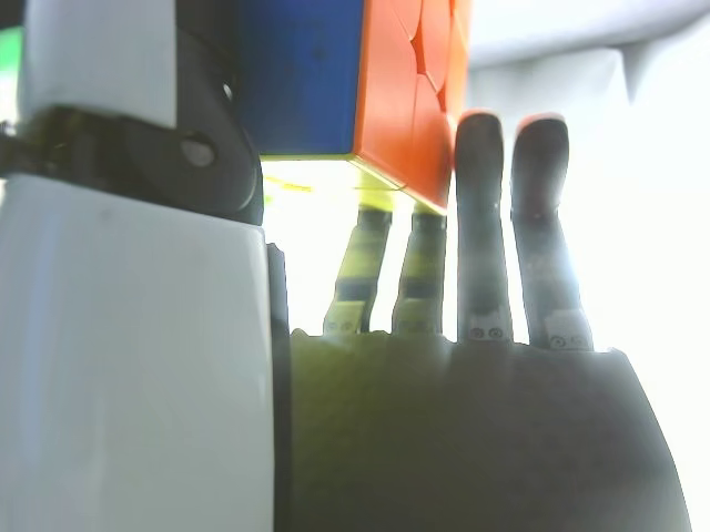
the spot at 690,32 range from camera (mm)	255
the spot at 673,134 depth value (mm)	267
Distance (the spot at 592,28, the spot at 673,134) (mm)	108
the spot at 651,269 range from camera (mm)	279
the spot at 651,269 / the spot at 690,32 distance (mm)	187
